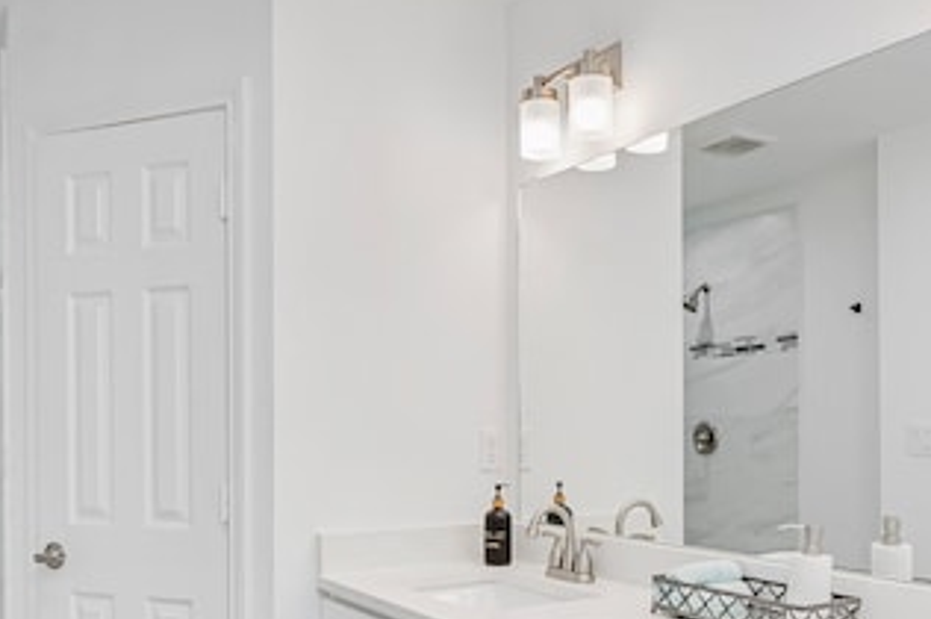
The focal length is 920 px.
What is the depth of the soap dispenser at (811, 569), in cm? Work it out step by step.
Edges: (805, 522), (809, 606)
Actual size ≈ 14.8 cm
Size in pixels = √((809 - 805)² + (606 - 522)²) = 84 px
Distance from the camera = focal length × actual size / size in pixels = 920 × 14.8 / 84 = 162.1 cm
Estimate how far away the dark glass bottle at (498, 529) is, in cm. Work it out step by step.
Edges: (498, 483), (498, 566)
Actual size ≈ 21.9 cm
Size in pixels = 566 - 483 = 83 px
Distance from the camera = focal length × actual size / size in pixels = 920 × 21.9 / 83 = 242.7 cm
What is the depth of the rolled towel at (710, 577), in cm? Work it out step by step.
Edges: (667, 572), (743, 577)
Actual size ≈ 14.9 cm
Size in pixels = √((743 - 667)² + (577 - 572)²) = 76 px
Distance from the camera = focal length × actual size / size in pixels = 920 × 14.9 / 76 = 180.4 cm
